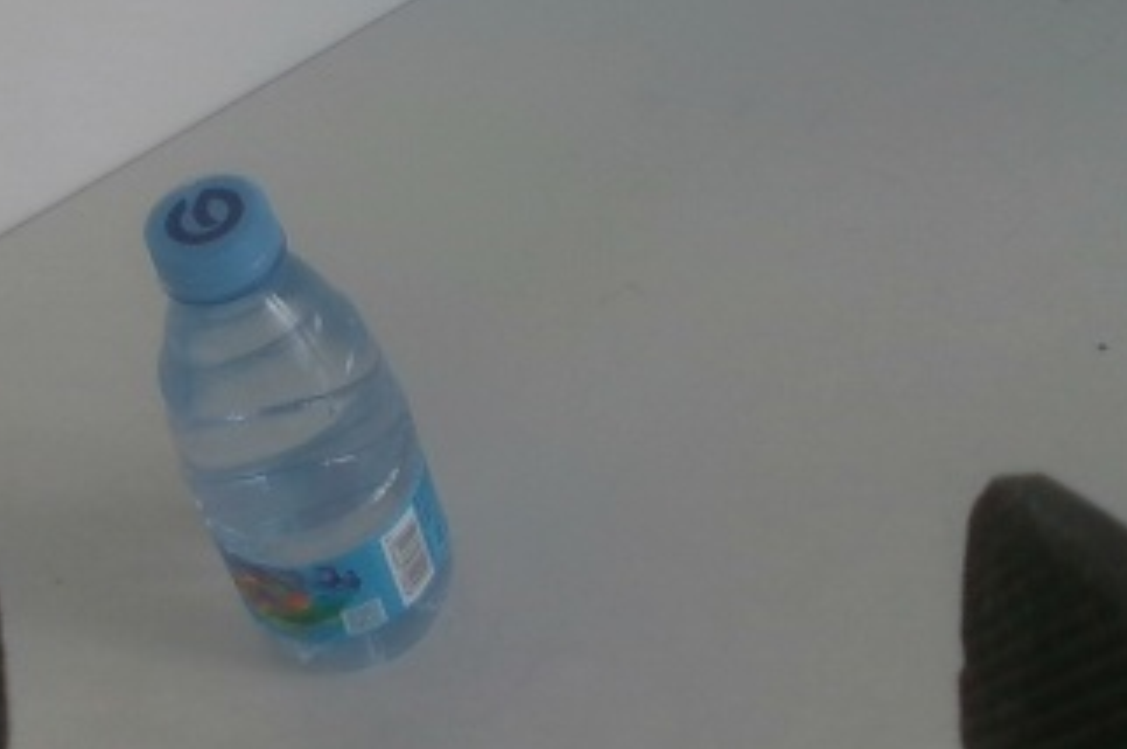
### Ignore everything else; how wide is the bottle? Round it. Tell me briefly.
6 cm, roughly.

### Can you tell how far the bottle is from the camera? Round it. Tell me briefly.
42 cm, roughly.

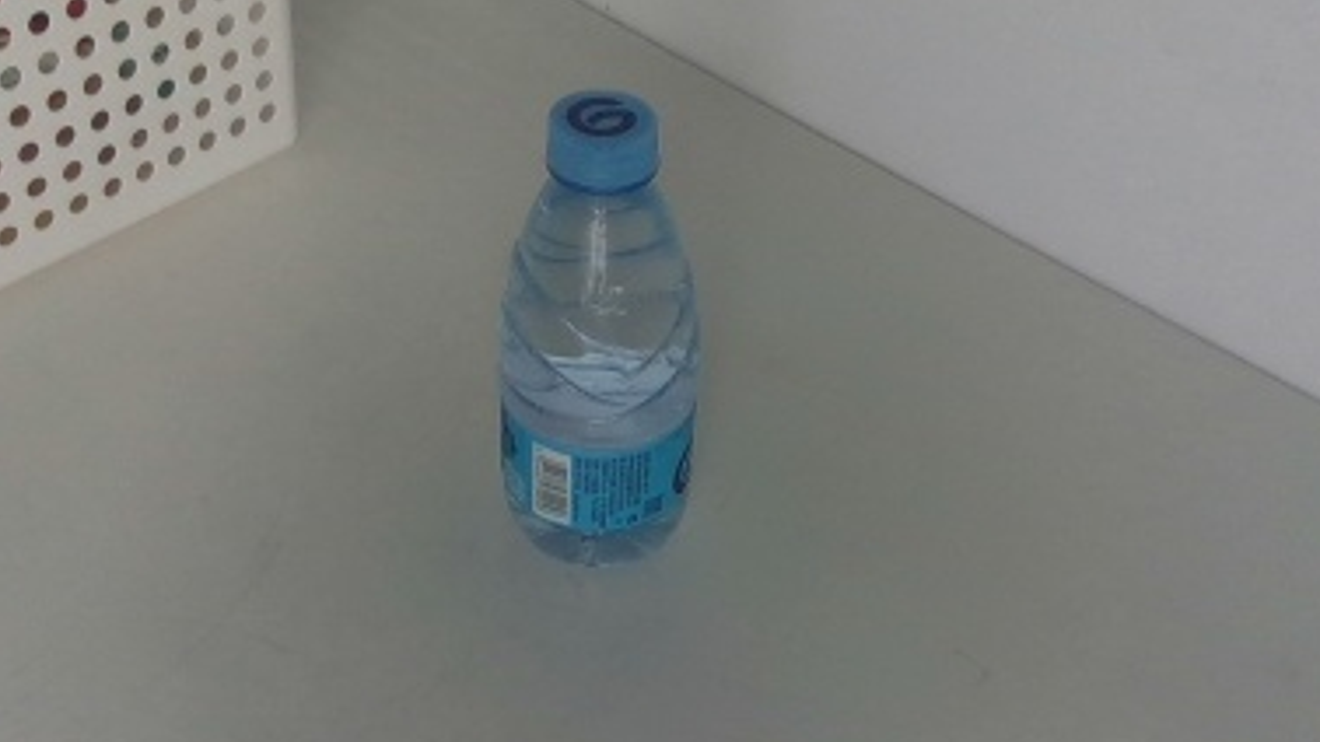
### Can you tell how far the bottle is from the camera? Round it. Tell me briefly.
48 cm, roughly.

